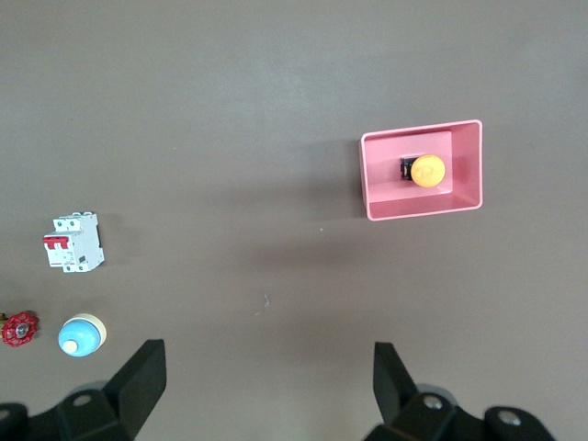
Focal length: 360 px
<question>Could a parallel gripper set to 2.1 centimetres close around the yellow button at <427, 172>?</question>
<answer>No</answer>
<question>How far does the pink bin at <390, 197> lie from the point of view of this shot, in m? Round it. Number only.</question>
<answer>0.51</answer>
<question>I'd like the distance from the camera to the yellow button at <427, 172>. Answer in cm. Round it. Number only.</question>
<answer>42</answer>
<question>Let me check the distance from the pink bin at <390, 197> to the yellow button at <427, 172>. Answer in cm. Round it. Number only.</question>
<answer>9</answer>
